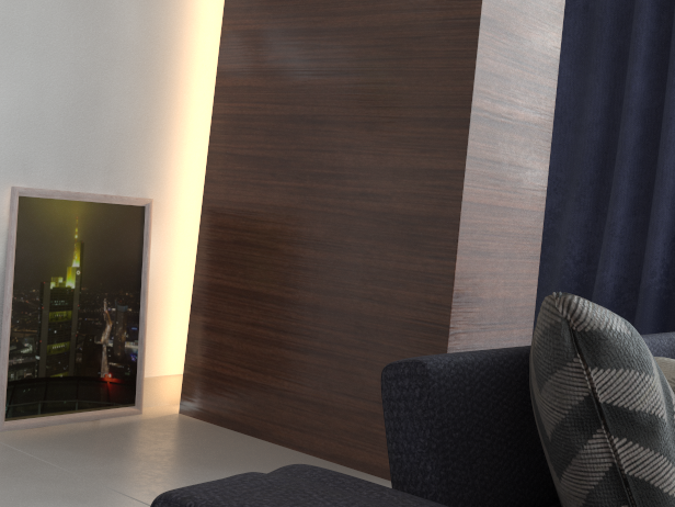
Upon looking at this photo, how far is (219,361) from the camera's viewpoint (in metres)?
3.19

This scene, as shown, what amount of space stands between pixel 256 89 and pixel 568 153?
65.5 inches

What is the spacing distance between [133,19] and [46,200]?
648 millimetres

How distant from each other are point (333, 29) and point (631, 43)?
163cm

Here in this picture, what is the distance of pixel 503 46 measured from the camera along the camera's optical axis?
266cm

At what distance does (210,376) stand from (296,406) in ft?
1.27

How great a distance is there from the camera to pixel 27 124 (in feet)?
9.53

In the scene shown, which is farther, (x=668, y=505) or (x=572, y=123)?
(x=572, y=123)

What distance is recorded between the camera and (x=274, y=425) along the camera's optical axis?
119 inches

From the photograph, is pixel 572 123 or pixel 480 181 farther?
pixel 572 123

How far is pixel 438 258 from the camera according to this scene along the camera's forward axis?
2.63 meters

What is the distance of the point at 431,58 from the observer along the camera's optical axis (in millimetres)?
2669

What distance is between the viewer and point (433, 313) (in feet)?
8.66

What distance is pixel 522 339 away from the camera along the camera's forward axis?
291 centimetres

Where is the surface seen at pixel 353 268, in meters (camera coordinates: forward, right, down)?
(2.83, 0.05, 0.04)

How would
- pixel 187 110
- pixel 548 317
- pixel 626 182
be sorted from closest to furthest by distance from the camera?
pixel 548 317 < pixel 187 110 < pixel 626 182

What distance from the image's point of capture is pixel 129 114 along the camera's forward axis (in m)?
3.16

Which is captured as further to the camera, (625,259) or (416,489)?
(625,259)

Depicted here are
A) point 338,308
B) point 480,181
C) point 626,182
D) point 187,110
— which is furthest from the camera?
point 626,182

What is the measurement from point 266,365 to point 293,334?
148 mm

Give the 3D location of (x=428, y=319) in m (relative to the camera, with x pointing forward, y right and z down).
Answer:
(2.65, 0.25, 0.18)

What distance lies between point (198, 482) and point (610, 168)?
235cm

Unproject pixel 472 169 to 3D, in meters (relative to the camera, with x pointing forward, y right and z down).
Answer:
(2.61, 0.37, -0.23)
